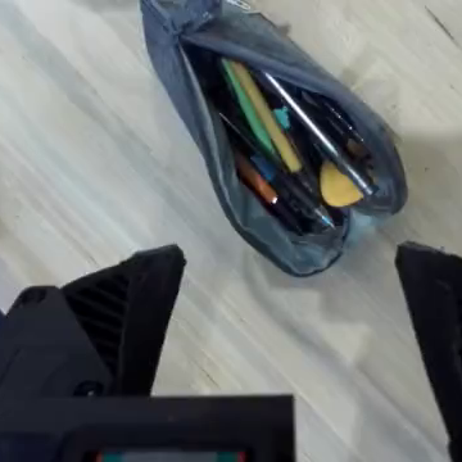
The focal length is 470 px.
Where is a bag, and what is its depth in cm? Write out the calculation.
Location: (199, 31)
Opposite edges: (200, 150), (339, 83)
Span in pixels = sqrt((339 - 200)^2 + (150 - 83)^2) = 154 px
Physical span: about 9.5 cm
Distance from the camera = focal length * physical span / span in pixels = 470 * 9.5 / 154 = 29.0 cm
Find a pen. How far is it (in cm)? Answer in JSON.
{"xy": [359, 179], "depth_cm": 33.5}
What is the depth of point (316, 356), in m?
0.400
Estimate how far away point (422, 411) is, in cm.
39.2
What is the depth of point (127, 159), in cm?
39.8
